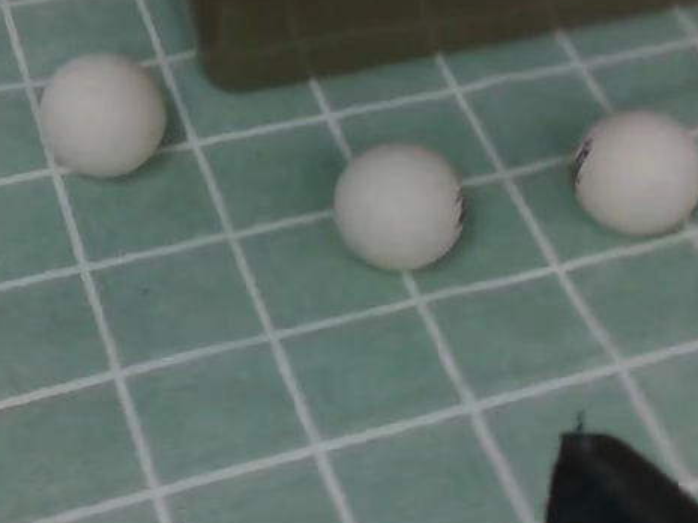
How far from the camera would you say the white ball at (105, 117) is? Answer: roughly 16in
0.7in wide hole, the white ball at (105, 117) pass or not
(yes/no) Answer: no
